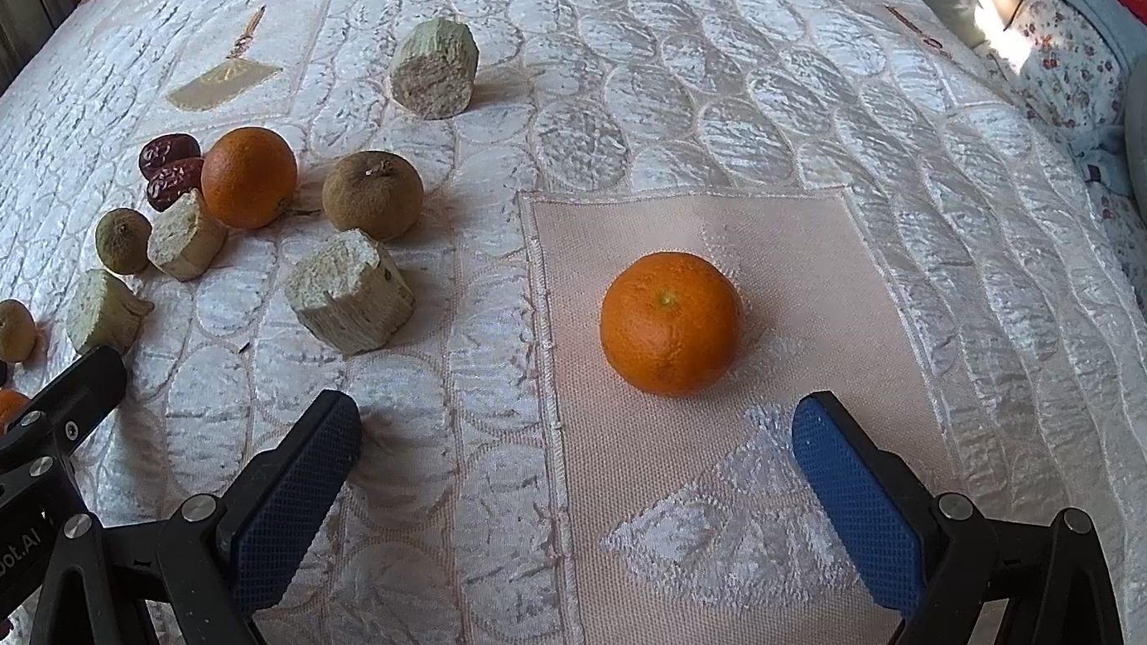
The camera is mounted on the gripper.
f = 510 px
Depth reading at the orange at (669,328)?
A: 0.16 meters
B: 0.10 meters
=> B: 0.10 meters
From this photo, how wide is the orange at (669,328)?
A: 0.06 meters
B: 0.23 meters
C: 0.03 meters
D: 0.12 meters
=> C: 0.03 meters
